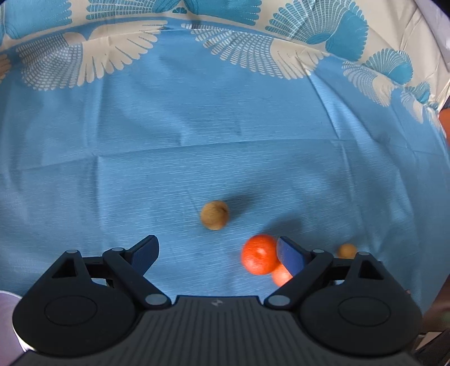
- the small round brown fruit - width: 2.6 centimeters
